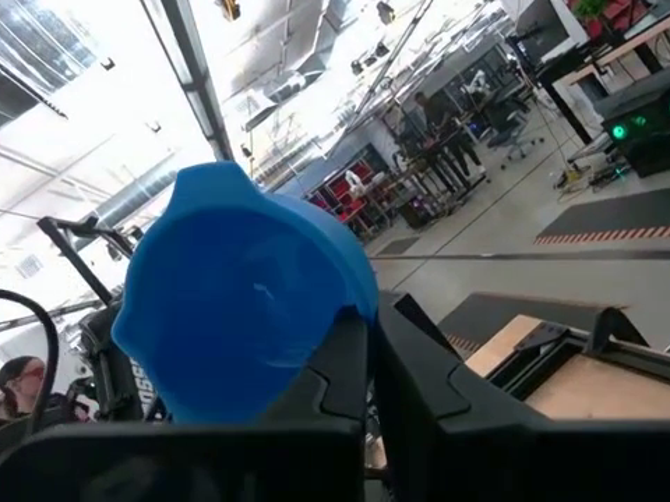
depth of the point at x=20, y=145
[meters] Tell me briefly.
Somewhere near 3.21 m.
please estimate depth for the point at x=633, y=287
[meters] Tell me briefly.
That's 2.03 m.
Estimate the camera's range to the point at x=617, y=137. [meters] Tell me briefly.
Somewhere near 2.97 m.
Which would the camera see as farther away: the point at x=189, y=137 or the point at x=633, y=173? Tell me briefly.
That would be the point at x=189, y=137.
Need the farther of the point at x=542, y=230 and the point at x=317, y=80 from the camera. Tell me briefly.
The point at x=317, y=80 is the farther one.
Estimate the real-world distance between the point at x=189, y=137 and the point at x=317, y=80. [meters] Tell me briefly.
I'd say 1.50 m.
